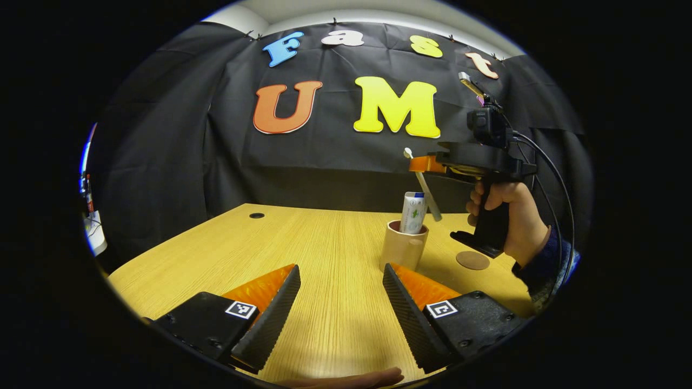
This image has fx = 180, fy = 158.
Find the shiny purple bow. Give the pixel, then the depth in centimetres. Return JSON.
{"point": null, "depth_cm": null}
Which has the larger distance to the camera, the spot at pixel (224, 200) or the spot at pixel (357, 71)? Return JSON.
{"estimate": "spot at pixel (224, 200)"}
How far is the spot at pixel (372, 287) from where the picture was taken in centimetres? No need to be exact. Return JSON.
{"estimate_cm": 23}
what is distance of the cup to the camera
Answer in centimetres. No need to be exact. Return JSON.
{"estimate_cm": 25}
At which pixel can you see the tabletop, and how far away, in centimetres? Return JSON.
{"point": [303, 248], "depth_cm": 34}
